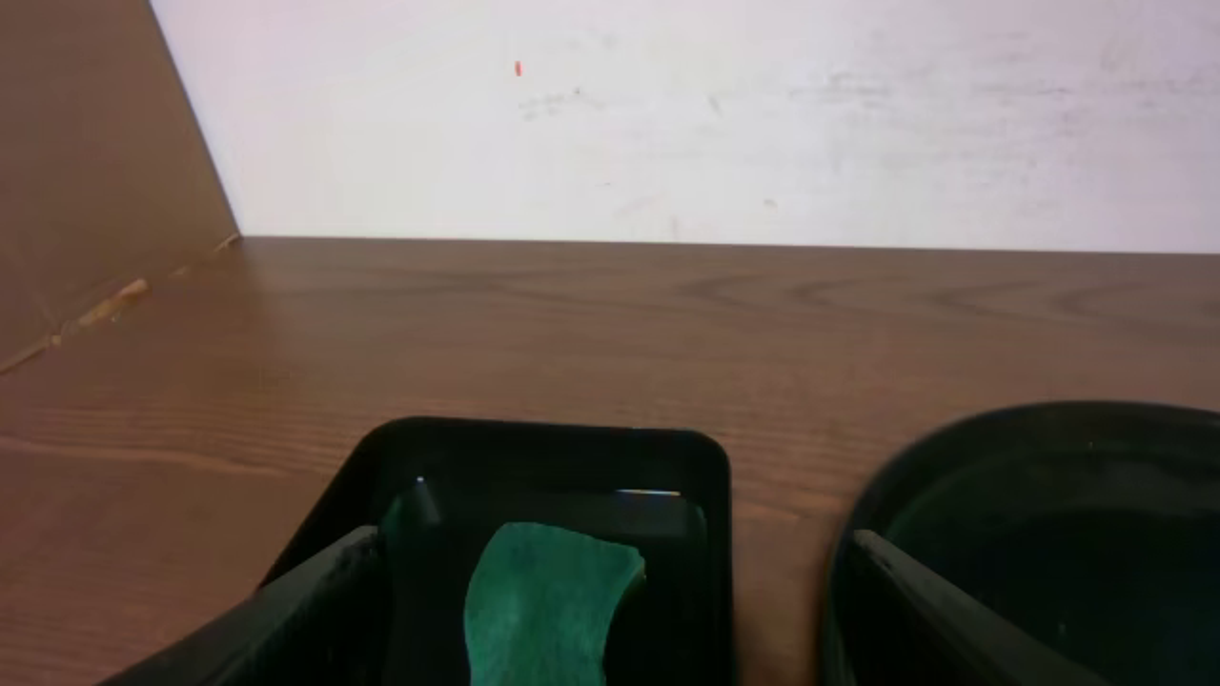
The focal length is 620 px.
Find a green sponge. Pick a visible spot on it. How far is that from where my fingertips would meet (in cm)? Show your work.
Where the fingertips would meet: at (608, 563), depth ~ 9.5 cm
Green sponge: at (553, 580), depth ~ 25.2 cm
Forward = object depth - fingertip depth = 25.2 - 9.5 = 15.7 cm
Right of the fingertips ~ -2.4 cm
Down from the fingertips ~ 6.2 cm
Straight-line distance = sqrt(forward**2 + right**2 + down**2) = sqrt(15.7**2 + (-2.4)**2 + 6.2**2) = 17.0 cm
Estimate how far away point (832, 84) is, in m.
0.515
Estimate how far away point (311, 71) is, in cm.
57.9
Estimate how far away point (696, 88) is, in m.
0.532
